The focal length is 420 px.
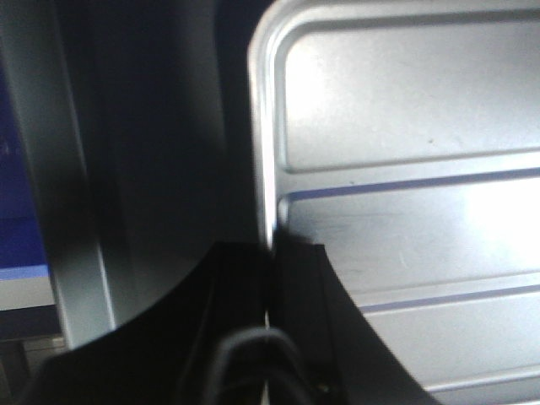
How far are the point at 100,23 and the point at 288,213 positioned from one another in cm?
7.1

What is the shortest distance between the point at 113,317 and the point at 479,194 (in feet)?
0.397

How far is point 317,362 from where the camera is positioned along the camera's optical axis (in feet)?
0.234

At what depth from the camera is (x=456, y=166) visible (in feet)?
0.382

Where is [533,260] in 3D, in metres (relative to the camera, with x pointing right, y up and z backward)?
(0.088, -0.024, -0.133)

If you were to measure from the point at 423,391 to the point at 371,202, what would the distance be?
64 millimetres

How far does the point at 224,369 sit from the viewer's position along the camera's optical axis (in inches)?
2.95

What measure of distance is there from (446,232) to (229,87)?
78mm

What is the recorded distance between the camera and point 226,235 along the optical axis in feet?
0.429

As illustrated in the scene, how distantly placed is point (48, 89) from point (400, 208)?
0.102 meters

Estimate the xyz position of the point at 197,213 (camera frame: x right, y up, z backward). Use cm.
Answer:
(-1.9, -0.9, -12.8)

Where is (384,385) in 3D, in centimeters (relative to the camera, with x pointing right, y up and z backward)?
(1.9, -3.0, -6.3)

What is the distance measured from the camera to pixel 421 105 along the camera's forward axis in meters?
0.115

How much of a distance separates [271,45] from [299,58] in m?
0.010

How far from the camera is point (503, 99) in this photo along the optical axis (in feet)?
0.373

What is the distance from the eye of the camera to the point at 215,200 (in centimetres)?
12.7

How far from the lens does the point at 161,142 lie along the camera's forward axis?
119mm

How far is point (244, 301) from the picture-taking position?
8.8 cm
